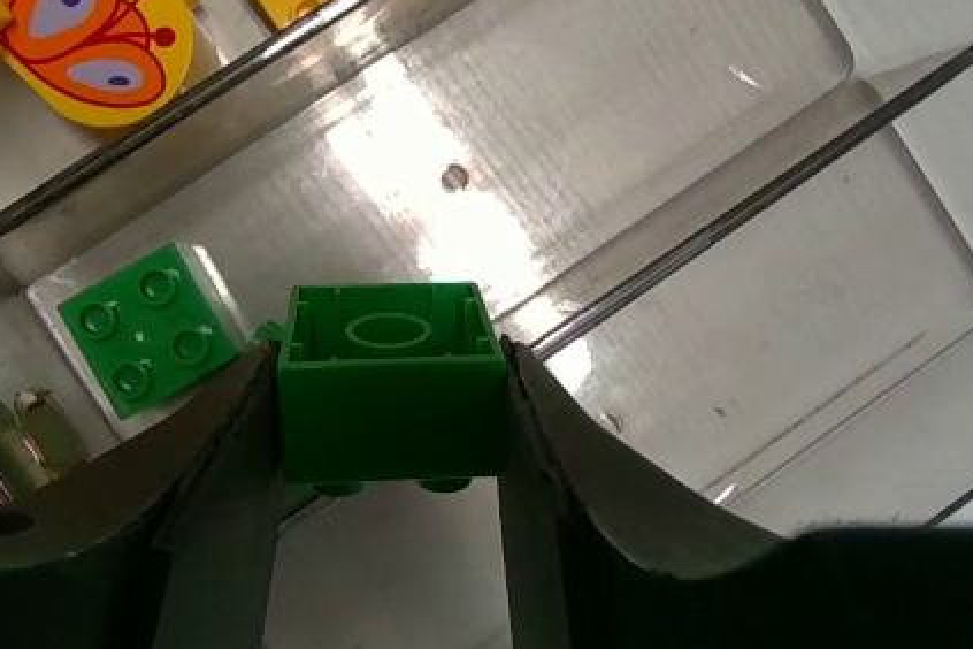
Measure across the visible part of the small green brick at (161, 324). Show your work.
True span: about 3.2 cm
Edges: (90, 365), (210, 296)
Apparent span = sqrt((210 - 90)^2 + (365 - 296)^2) = 138 px
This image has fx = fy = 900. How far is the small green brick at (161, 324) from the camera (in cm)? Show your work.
Distance from the camera = focal length * true span / apparent span = 900 * 3.2 / 138 = 20.9 cm
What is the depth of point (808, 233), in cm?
24.7
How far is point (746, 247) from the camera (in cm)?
24.6
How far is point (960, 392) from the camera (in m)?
0.25
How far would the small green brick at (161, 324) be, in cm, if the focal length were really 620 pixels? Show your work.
Distance from the camera = focal length * true span / apparent span = 620 * 3.2 / 138 = 14.4 cm
